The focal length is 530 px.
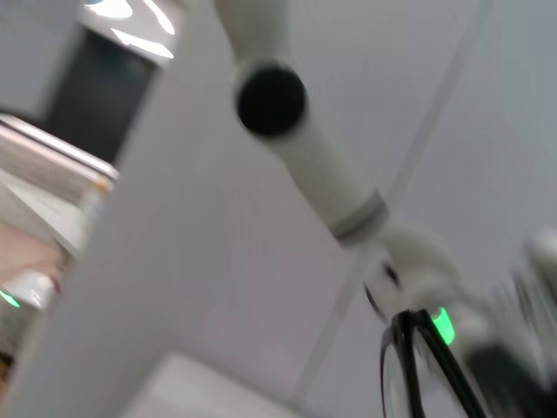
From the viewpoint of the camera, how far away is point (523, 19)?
0.658 m

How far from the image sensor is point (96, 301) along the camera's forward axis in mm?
704

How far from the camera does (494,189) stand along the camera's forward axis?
0.677 metres

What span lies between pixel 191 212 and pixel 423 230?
0.299m

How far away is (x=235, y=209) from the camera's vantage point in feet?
2.283

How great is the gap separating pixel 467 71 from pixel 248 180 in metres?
0.310

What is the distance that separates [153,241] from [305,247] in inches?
7.95

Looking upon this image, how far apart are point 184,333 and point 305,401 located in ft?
0.604

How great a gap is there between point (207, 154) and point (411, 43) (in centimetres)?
29.4

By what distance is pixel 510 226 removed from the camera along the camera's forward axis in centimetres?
67.8

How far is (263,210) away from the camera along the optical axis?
69.6 cm

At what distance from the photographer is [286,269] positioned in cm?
70.3

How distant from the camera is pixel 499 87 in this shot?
2.196 ft

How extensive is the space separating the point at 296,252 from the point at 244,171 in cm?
12.7

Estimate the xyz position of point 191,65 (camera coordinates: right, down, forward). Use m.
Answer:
(-0.118, -0.184, 0.674)

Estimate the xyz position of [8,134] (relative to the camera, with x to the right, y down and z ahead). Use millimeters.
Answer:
(-1764, -484, 3400)

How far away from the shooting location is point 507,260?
677 millimetres

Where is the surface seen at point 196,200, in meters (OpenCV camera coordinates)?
(-0.116, -0.013, 0.693)
